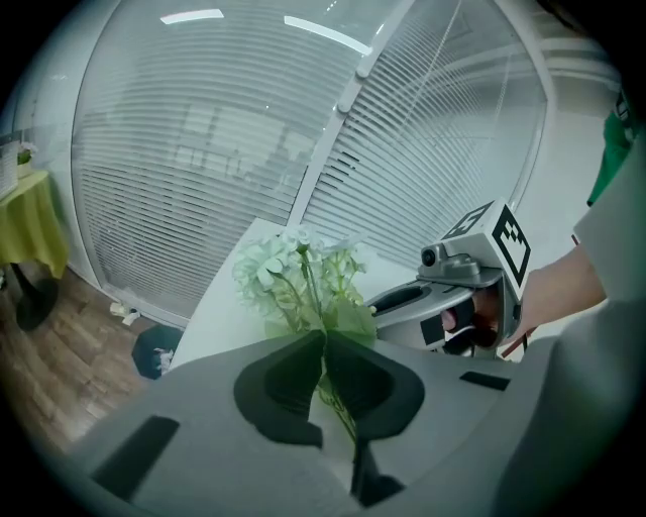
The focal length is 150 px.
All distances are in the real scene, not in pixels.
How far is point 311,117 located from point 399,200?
34.9 centimetres

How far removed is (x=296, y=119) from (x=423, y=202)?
1.539 ft

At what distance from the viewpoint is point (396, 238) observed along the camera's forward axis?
524 mm

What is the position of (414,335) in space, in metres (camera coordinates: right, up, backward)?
(0.069, -0.060, -0.100)

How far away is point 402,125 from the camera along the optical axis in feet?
1.053

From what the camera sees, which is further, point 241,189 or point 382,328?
point 241,189

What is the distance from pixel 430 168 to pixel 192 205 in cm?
74.4

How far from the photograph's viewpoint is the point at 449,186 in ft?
1.449

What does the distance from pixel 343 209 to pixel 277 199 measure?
19.0 cm

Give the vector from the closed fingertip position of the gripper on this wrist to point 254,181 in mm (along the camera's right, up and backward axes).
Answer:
(-187, 250, -238)

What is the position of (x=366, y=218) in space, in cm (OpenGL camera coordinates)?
(13.3, 12.3, -46.2)

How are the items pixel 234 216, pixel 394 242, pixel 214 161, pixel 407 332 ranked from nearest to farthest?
pixel 407 332
pixel 214 161
pixel 234 216
pixel 394 242

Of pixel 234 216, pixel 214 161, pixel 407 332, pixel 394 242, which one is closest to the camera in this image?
pixel 407 332

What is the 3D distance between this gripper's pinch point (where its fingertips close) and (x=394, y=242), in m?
0.501

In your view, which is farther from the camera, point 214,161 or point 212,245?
point 212,245

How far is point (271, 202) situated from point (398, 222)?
41.2 centimetres

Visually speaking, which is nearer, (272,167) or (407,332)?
(407,332)

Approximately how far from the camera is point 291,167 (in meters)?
0.344

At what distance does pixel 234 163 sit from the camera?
1.025ft

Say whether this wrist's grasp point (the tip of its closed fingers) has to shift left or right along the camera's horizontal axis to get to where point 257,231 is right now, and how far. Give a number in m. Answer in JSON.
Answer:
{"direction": "left", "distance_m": 0.162}

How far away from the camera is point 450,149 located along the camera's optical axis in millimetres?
369

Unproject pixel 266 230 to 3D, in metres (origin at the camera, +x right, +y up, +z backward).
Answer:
(-0.140, 0.066, -0.354)

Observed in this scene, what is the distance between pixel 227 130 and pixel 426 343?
51.6 cm

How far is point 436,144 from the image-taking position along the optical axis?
0.359 metres

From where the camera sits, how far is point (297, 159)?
1.098ft

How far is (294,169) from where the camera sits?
13.68 inches
